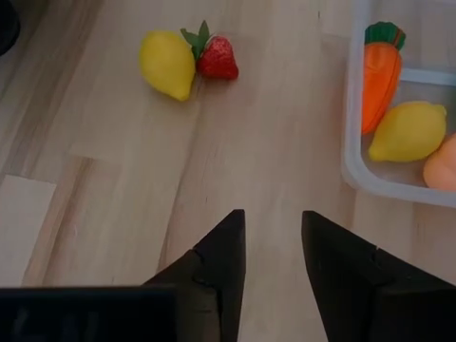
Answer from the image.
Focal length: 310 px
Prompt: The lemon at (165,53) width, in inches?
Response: Around 1.7 inches across.

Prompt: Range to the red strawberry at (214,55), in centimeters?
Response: Close to 24.7 centimeters.

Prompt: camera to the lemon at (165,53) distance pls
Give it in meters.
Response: Estimated at 0.232 meters.

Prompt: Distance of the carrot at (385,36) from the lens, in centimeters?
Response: 24.1 centimeters or so.

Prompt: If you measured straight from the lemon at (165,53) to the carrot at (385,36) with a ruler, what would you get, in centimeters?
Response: 17.1 centimeters or so.

